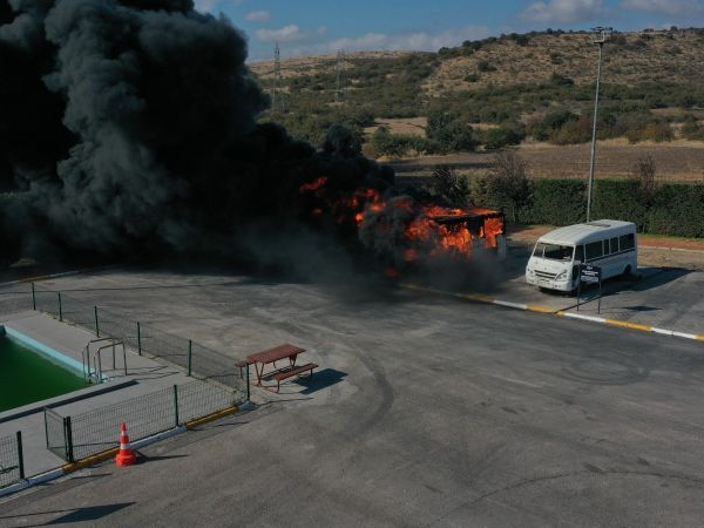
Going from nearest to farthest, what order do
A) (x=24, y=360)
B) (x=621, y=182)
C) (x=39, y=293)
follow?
1. (x=24, y=360)
2. (x=39, y=293)
3. (x=621, y=182)

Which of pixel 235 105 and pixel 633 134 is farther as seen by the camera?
pixel 633 134

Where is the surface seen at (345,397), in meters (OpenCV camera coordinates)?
(-0.13, 2.58, 13.64)

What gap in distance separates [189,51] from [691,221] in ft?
71.1

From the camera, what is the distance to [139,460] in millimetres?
11139

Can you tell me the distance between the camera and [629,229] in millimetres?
22620

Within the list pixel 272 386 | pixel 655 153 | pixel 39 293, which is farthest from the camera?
pixel 655 153

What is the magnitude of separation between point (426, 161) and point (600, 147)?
50.6ft

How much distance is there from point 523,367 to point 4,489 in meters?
10.2

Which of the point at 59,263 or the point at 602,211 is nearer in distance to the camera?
the point at 59,263

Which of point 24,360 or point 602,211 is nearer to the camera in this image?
point 24,360

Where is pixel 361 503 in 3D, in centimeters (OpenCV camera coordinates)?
(14, 337, 989)

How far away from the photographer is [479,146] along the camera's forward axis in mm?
67783

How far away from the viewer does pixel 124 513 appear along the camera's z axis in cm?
964

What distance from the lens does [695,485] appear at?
1046 cm

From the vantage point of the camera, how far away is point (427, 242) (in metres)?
21.6

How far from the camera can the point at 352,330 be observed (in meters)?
18.0

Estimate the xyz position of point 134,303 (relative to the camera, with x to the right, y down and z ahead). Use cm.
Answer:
(-644, 116, 2066)

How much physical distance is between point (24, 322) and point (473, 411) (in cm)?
1252

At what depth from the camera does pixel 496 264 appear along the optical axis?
923 inches

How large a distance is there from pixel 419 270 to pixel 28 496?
567 inches

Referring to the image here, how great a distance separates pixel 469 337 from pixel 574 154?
45.7 meters

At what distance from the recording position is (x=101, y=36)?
23261 millimetres
